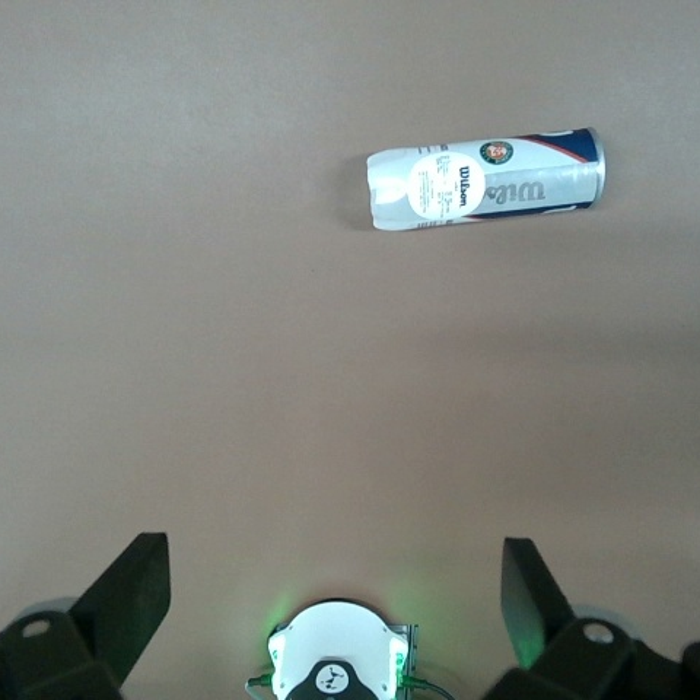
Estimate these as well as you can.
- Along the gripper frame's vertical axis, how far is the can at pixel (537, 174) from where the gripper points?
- up: 19.6 cm
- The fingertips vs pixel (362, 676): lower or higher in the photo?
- higher
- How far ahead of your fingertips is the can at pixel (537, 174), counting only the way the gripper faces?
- 36.4 cm
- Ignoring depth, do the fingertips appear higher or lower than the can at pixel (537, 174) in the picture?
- lower
